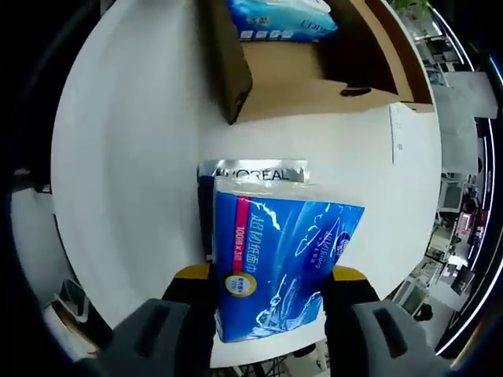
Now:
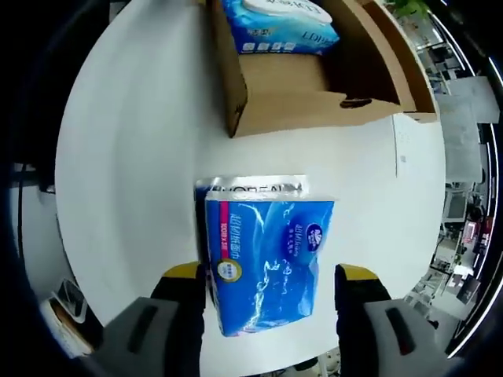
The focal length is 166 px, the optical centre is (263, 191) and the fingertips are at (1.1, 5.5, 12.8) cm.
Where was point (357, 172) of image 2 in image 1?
[355, 159]
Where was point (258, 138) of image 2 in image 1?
[259, 123]
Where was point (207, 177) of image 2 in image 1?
[208, 159]
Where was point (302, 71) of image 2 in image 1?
[300, 59]
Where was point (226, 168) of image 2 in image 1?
[227, 152]
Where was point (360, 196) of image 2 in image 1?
[357, 183]
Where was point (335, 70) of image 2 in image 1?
[332, 58]
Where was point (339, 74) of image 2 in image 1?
[336, 62]
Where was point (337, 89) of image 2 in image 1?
[336, 78]
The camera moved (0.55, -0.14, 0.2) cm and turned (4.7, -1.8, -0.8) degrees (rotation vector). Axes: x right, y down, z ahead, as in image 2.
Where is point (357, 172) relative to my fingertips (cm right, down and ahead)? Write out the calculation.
In image 1: (355, 159)
Lens distortion: too large to triangulate
Depth by eye ≈ 20.2 cm
Right of the camera ≈ 13.1 cm
Down from the camera ≈ -2.7 cm
Offset = (right, down, depth) − fingertips = (13.1, -2.7, 20.2) − (1.1, 5.5, 12.8) = (12.0, -8.2, 7.4) cm
Would closing now pinch that exact spot? no
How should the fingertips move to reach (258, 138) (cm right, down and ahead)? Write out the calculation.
In image 1: (259, 123)
Lens distortion: small
Corrected for the turn = (259, 123) rotated by (-4.7, 1.8, 0.8) degrees = (265, 138)
Disparity in x = 265 − 258 = 7 px, too small to triangulate
Depth by eye ≈ 16.1 cm
Right of the camera ≈ -0.4 cm
Down from the camera ≈ -5.4 cm
Offset = (right, down, depth) − fingertips = (-0.4, -5.4, 16.1) − (1.1, 5.5, 12.8) = (-1.5, -10.9, 3.3) cm
Would closing now pinch that exact spot? no
